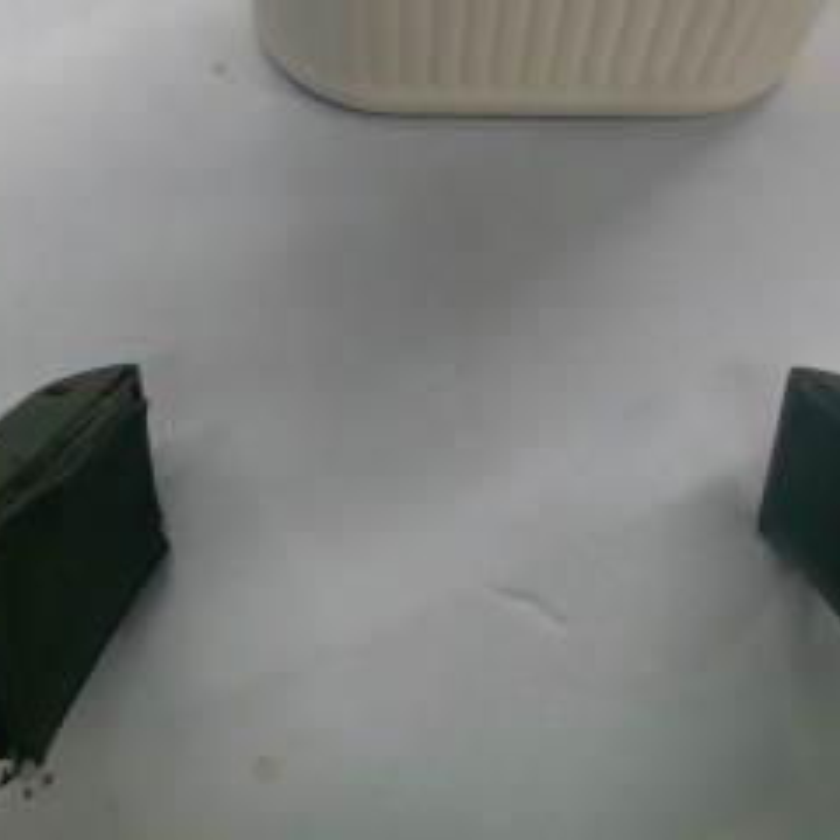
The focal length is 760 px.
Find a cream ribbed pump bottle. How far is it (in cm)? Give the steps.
Position in the image: (537, 54)
Edges: (271, 57), (796, 57)
Size in the image = 796 − 271 = 525 px
Physical size ≈ 9.0 cm
Depth = focal length × physical size / size in the image = 760 × 9.0 / 525 = 13.0 cm
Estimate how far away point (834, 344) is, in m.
0.115
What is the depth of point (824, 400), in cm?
7.9
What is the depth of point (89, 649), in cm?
7.7
